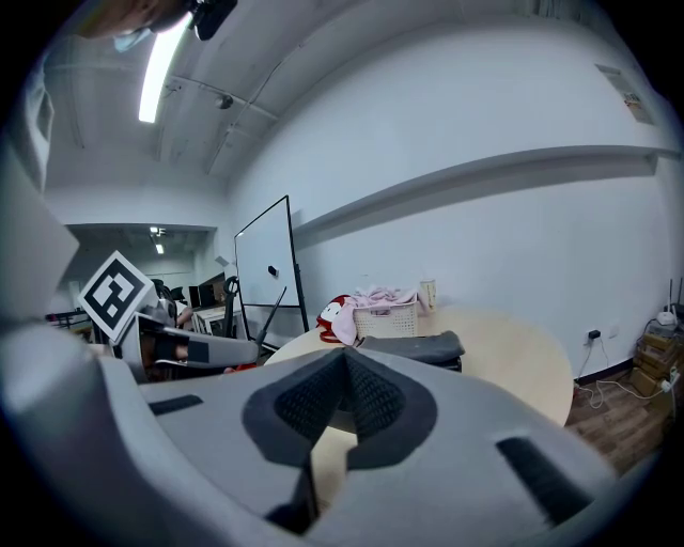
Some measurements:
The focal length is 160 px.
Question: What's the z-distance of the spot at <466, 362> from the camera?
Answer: 31.9 cm

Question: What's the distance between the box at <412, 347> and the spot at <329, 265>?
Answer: 108.6 cm

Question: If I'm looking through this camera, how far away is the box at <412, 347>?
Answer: 33.7 cm

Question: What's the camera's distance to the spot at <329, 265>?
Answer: 136.4 cm

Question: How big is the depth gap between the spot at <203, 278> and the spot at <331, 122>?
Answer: 283.2 cm

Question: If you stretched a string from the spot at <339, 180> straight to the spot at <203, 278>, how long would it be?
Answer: 508.0 cm

